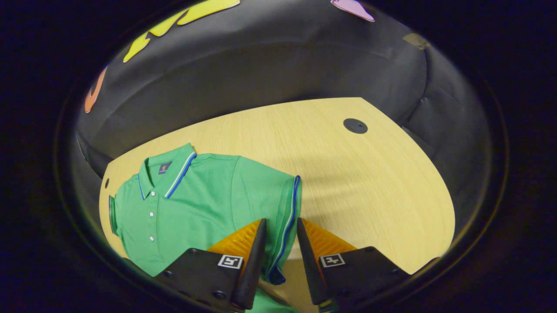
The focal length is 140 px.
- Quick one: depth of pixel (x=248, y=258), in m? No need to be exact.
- 0.07 metres
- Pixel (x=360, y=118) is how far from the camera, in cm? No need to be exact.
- 28 centimetres
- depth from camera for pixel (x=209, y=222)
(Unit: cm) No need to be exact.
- 14 centimetres
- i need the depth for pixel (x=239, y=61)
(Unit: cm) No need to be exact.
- 22 centimetres
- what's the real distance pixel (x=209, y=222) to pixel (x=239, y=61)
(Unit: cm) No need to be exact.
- 34 centimetres
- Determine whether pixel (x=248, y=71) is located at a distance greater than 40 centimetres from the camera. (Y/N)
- N
